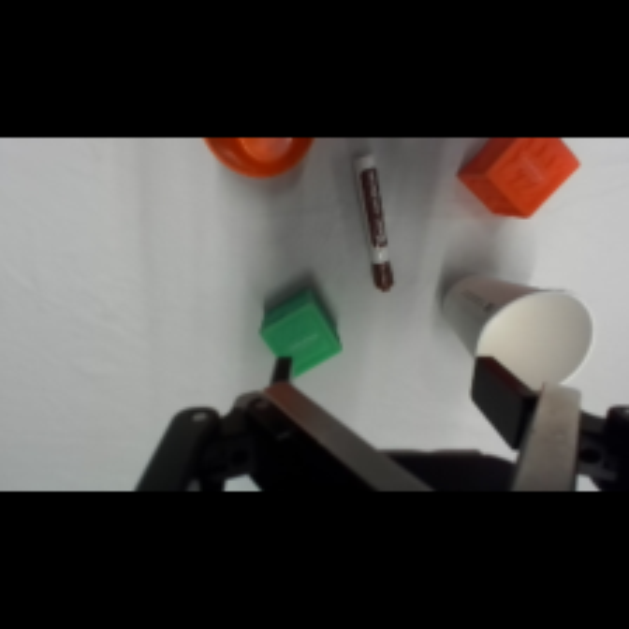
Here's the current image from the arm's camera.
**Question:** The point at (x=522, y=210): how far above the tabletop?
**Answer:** ~5.1 centimeters

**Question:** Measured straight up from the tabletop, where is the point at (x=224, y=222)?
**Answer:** ~0.0 centimeters

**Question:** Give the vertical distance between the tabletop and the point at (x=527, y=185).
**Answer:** ~5.1 centimeters

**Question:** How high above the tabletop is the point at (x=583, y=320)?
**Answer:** ~9.8 centimeters

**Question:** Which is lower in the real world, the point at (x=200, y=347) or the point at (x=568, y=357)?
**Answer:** The point at (x=200, y=347)

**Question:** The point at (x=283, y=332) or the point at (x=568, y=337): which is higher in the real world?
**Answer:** The point at (x=568, y=337)

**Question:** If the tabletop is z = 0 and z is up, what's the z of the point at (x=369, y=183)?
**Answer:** ~1.7 centimeters

